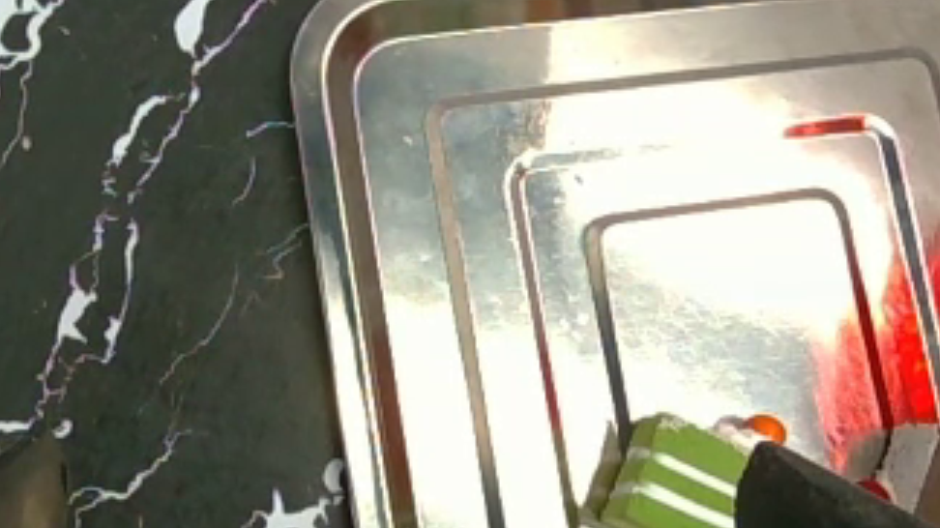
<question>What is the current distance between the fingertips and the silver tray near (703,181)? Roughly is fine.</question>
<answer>Looks like 25 cm.</answer>
